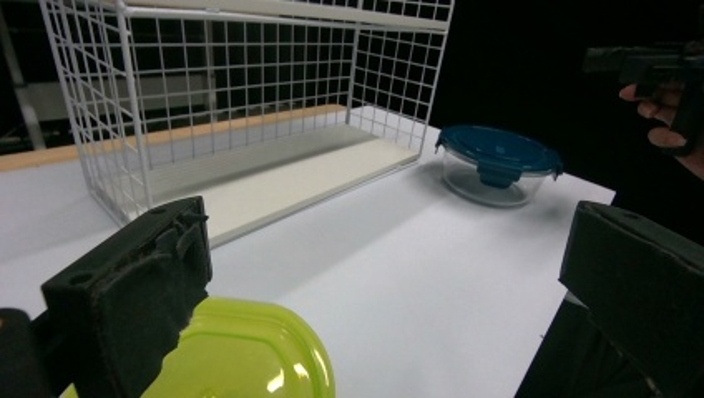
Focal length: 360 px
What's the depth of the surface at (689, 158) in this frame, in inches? 16.0 inches
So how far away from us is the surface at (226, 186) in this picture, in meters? 0.394 meters
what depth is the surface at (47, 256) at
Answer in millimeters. 286 millimeters
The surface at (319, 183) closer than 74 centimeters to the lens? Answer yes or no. yes
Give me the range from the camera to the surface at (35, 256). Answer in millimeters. 285 millimeters
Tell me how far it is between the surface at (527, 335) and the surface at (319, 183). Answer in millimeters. 262 millimeters
